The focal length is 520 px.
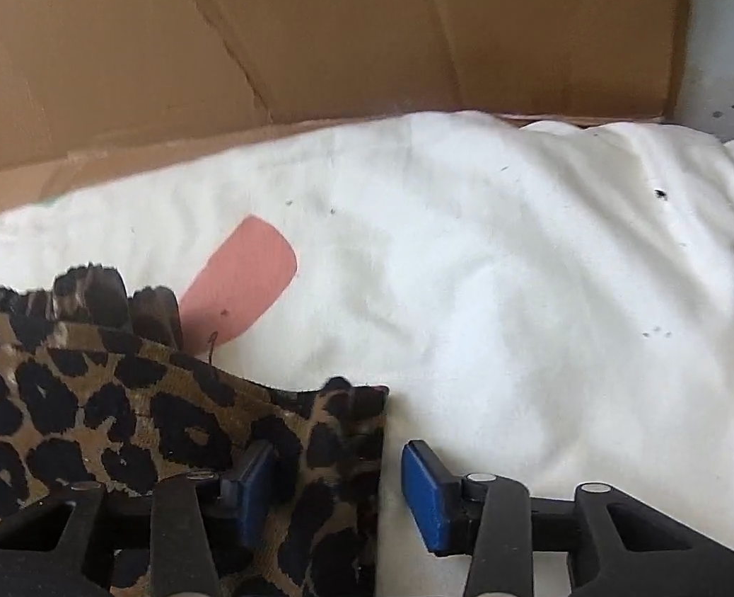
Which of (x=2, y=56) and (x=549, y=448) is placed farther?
(x=2, y=56)

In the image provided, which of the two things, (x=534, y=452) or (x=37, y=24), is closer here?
(x=534, y=452)

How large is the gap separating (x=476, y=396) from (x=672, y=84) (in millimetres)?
183

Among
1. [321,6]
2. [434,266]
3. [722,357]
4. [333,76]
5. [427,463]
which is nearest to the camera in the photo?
[427,463]

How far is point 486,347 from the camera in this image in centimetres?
16.7

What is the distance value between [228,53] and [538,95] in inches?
6.63

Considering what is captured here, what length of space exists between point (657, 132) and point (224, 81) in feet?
0.776

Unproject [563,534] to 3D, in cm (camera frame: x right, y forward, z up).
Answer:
(3.6, 8.2, -4.2)

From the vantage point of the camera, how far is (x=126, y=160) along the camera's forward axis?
1.125 feet

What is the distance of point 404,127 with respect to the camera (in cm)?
23.6

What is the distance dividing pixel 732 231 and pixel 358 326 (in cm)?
14.9

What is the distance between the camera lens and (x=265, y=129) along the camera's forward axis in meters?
0.308

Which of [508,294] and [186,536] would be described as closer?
[186,536]

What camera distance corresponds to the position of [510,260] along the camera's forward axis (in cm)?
17.8

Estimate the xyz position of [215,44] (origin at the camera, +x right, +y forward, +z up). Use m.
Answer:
(-0.083, 0.259, 0.143)

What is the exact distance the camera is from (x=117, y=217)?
278 mm

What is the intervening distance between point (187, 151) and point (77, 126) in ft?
0.407

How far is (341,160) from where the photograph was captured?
24.0 centimetres

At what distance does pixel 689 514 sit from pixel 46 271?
1.077 ft

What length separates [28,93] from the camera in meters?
0.336

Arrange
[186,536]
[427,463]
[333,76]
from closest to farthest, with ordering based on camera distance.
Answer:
[186,536] → [427,463] → [333,76]

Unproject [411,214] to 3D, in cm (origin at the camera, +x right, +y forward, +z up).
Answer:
(1.8, 20.6, 3.3)

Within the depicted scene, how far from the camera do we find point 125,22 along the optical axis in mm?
257
